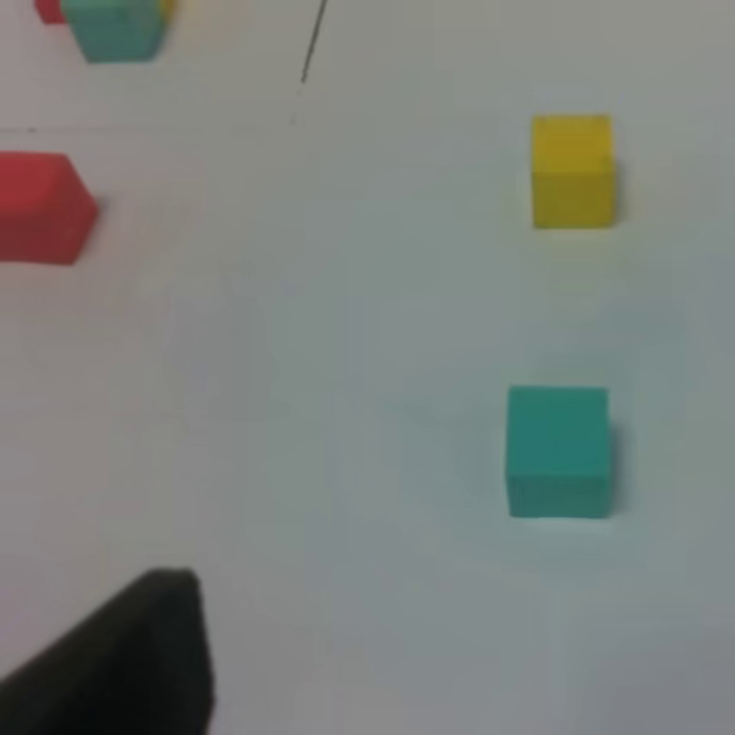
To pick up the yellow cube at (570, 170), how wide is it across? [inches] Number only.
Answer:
1.6
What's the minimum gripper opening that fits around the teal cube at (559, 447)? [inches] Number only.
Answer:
1.6
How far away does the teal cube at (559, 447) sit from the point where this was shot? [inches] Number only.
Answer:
14.2
